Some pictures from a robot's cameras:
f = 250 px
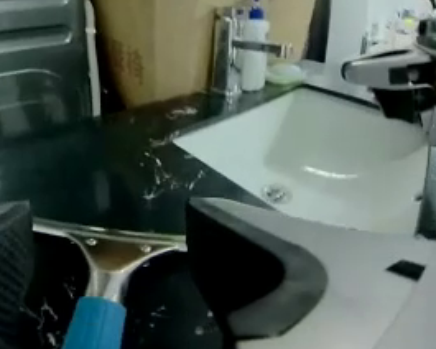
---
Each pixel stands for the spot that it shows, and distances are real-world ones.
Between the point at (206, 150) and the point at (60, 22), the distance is 0.45 metres.
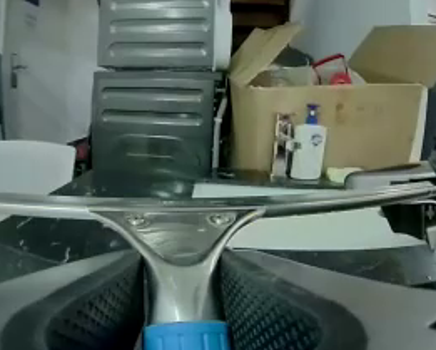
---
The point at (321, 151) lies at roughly 0.69 metres from the camera.
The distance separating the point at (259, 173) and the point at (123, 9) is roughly 0.82 metres.
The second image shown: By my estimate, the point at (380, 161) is 0.75 metres from the camera.
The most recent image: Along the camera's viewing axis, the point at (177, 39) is 0.87 metres out.
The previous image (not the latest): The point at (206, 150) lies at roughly 0.44 metres from the camera.
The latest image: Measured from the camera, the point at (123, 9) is 0.81 metres away.
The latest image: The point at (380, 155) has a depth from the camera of 0.74 metres.
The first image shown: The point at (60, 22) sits 0.41 metres from the camera.
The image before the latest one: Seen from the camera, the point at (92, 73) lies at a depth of 0.56 metres.
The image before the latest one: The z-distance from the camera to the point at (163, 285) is 0.19 metres.
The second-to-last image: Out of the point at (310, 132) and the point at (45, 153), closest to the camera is the point at (45, 153).
